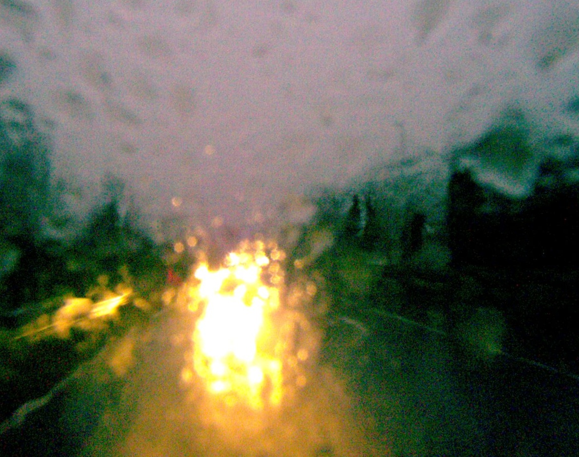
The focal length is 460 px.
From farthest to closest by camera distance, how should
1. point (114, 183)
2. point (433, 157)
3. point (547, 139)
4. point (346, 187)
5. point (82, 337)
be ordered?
point (346, 187)
point (433, 157)
point (114, 183)
point (547, 139)
point (82, 337)

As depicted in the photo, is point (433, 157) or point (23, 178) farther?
point (433, 157)

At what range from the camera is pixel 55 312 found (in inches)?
756

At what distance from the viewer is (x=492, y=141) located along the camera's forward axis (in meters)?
19.5

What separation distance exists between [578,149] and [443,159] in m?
16.8

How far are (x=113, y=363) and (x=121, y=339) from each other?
8.56 feet

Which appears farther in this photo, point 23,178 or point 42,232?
point 42,232

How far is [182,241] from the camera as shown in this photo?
46955 millimetres

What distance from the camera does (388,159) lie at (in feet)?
112

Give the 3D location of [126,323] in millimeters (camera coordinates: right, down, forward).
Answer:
(-4759, 2735, 12681)

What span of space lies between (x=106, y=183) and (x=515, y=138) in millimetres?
18687

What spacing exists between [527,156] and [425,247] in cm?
3620

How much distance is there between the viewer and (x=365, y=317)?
12775mm

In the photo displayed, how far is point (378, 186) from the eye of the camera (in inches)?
1322

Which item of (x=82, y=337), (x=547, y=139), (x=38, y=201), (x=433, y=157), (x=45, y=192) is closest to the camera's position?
(x=82, y=337)

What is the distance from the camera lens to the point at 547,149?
61.5 ft

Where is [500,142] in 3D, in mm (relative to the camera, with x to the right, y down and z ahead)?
(7946, -3261, 19495)

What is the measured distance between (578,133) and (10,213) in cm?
4581

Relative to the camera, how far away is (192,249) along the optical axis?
47163 millimetres

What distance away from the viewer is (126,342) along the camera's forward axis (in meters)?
9.35

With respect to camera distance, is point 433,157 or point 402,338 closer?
point 402,338

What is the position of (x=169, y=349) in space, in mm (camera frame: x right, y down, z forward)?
(-2264, 2239, 8166)

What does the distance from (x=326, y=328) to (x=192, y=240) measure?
38.3 m
